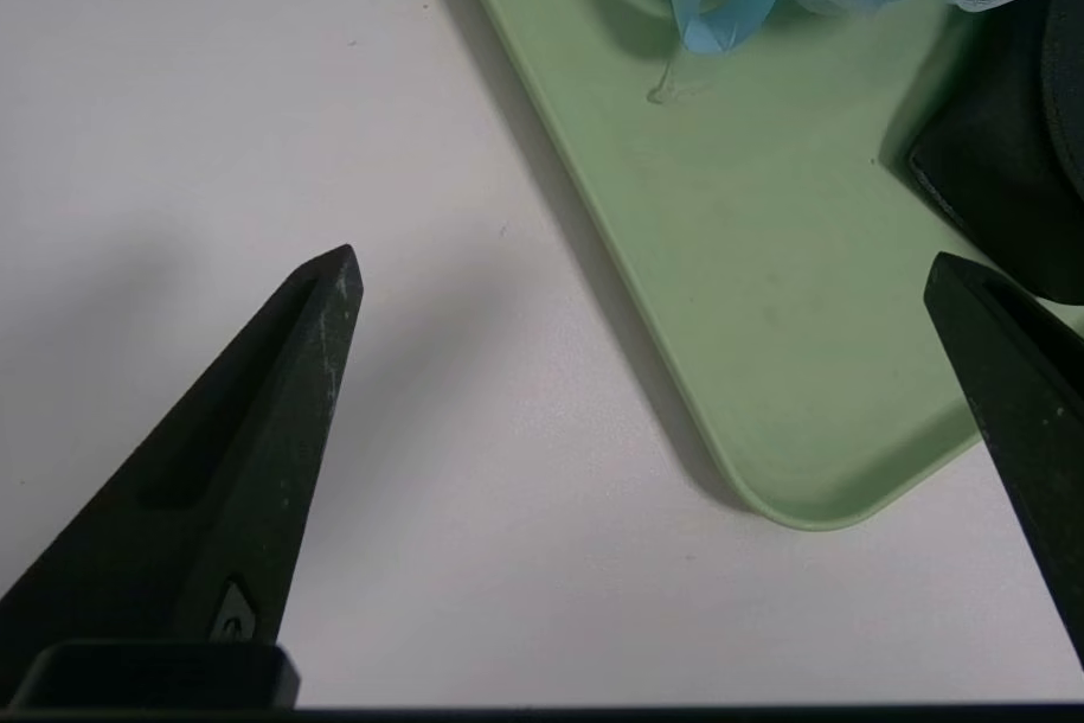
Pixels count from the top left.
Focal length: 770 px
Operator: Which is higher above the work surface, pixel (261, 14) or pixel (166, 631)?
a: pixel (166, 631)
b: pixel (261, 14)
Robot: a
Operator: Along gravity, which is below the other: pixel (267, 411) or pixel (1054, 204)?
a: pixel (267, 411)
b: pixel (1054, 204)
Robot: b
